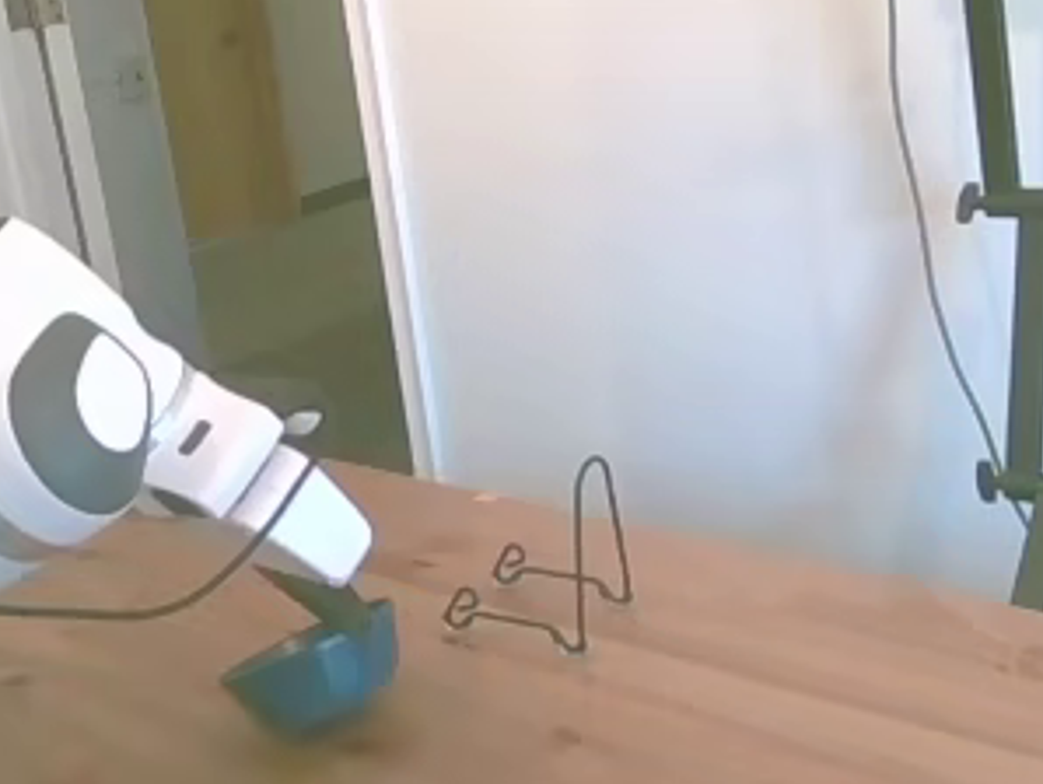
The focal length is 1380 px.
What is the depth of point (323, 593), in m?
0.838
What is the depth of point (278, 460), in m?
0.733
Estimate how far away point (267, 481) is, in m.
0.726
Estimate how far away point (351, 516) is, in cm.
74.6
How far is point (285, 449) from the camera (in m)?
0.736
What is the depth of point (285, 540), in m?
0.722
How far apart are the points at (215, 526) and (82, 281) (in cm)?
17.1
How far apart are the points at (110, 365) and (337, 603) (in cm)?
25.7
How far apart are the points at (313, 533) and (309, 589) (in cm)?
11.1
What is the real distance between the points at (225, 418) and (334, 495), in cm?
7.1
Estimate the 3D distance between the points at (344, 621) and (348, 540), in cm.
13.2
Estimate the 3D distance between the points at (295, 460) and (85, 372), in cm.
13.3
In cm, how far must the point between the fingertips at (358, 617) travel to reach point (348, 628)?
1.7
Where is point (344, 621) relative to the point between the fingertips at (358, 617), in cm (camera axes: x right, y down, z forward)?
-0.7, -0.2, -1.9
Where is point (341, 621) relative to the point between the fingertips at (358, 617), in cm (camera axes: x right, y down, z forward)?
-0.9, -0.3, -2.1
